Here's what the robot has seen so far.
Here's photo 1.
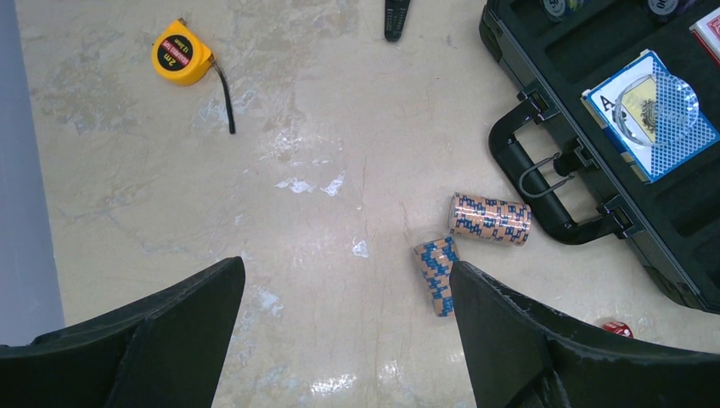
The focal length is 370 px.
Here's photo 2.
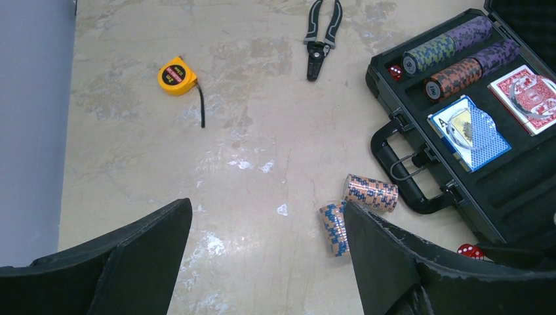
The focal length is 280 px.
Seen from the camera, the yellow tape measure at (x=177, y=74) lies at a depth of 47 cm.
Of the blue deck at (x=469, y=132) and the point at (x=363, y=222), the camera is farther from the blue deck at (x=469, y=132).
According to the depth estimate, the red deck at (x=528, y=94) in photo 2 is 39 cm from the camera.
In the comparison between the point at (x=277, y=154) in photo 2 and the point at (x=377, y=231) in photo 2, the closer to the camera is the point at (x=377, y=231) in photo 2.
